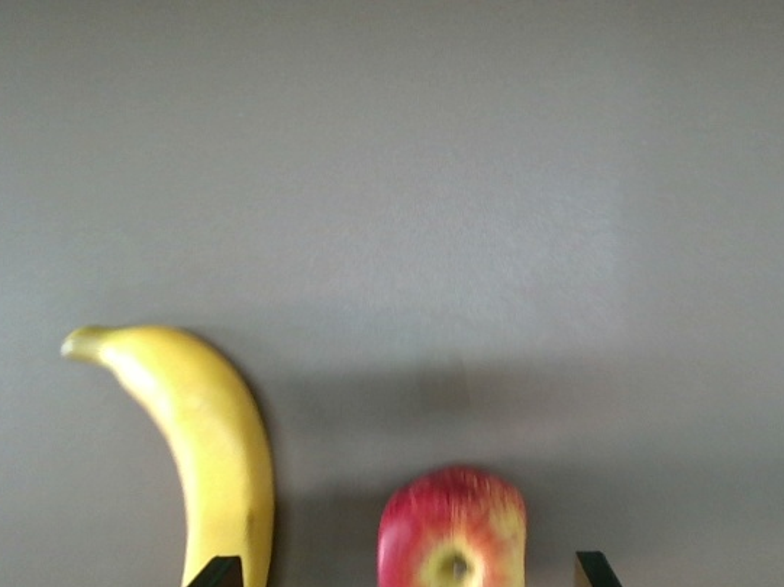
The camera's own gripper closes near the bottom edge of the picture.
camera image wise should i go up or down to be aiming at the banana
=> Camera frame says up.
Is the banana further left than the gripper is? Reply YES or NO.
=> YES
Is the apple left or right of the gripper, and by how much? I need it in mm.
=> Roughly 12 mm right for the apple.
How much more must the gripper move forward for its fingers to be level with the apple? I need it in mm.
=> That'd be 76 mm.
the depth at the banana? I need it in mm.
=> Somewhere near 264 mm.
